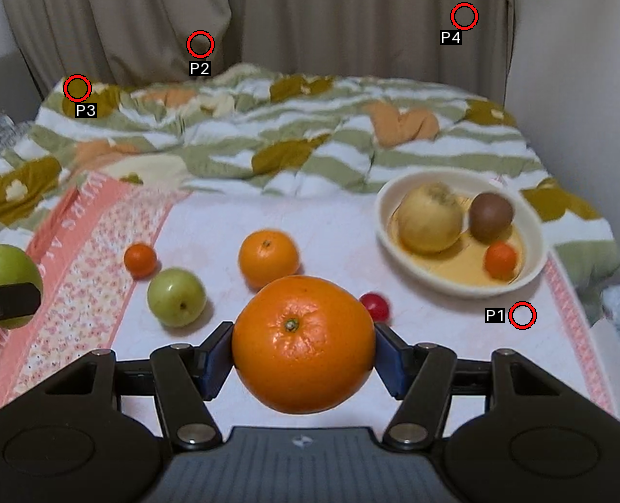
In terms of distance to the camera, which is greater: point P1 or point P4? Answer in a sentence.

Point P4 lies farther out.

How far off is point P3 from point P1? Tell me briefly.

About 1336 mm apart.

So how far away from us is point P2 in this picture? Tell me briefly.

Estimated at 1172 mm.

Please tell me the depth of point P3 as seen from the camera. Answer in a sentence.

I'd estimate 948 mm.

